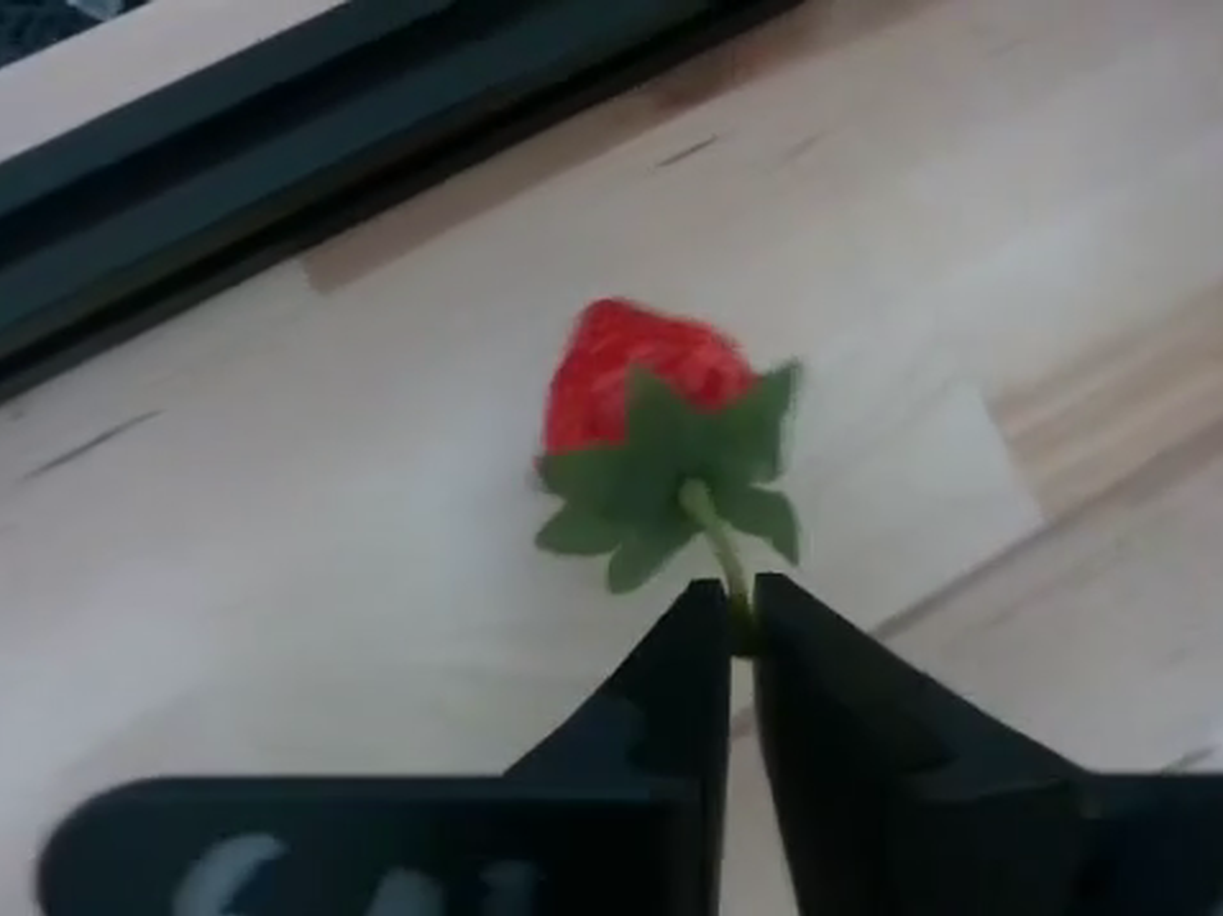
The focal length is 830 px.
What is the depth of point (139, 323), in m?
0.121
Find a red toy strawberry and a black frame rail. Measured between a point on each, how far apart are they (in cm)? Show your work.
Red toy strawberry: pixel (638, 385), depth: about 10.9 cm
Black frame rail: pixel (216, 208), depth: about 11.1 cm
Gap in the image plane: about 6.2 cm
Depth gap = 11.1 - 10.9 = 0.2 cm
Total distance = sqrt(gap in the image plane^2 + depth gap^2) = sqrt(6.2^2 + 0.2^2) = 6.2 cm
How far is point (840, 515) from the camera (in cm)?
13.1
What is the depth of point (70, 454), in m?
0.122
